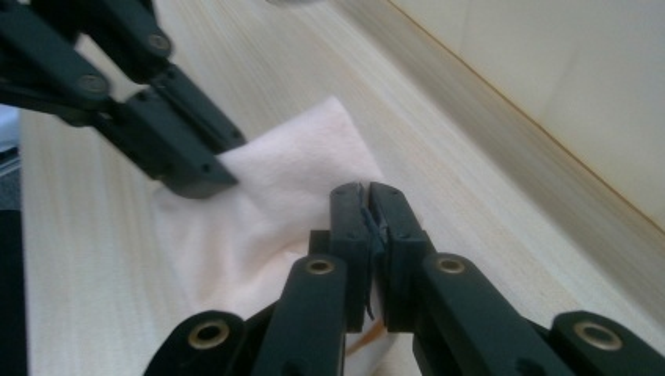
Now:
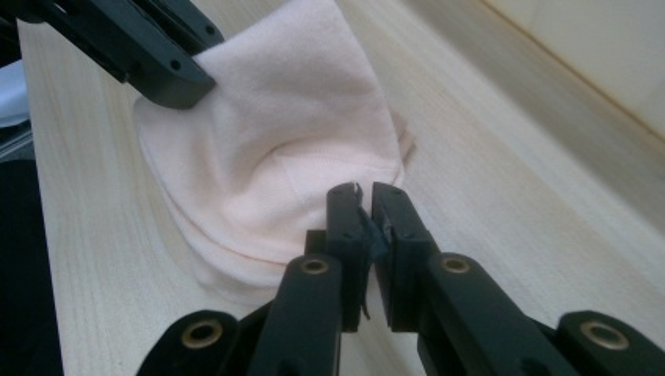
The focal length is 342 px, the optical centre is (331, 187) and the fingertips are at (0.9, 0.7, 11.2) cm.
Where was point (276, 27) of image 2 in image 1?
[289, 132]
